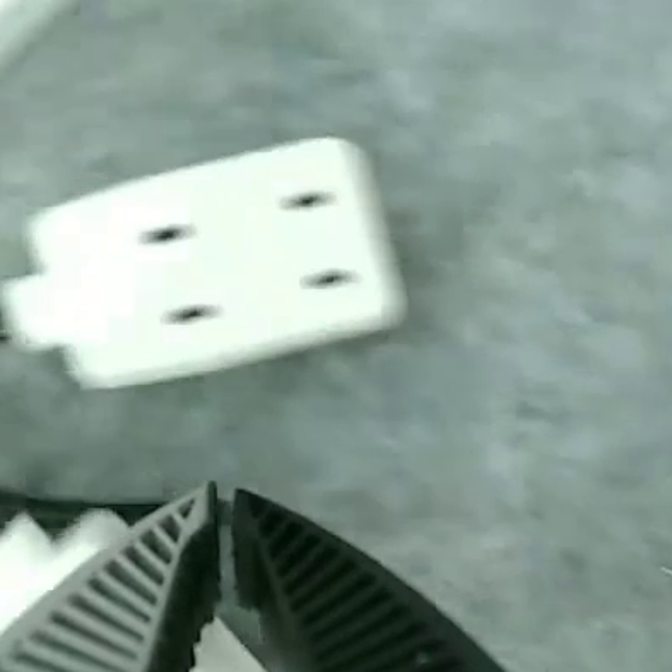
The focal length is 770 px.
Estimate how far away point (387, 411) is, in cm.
14.2
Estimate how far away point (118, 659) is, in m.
0.086
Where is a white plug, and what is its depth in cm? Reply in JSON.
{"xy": [28, 560], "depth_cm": 12.5}
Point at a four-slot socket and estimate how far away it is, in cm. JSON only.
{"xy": [214, 260], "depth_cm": 11.5}
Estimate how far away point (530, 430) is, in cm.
14.7
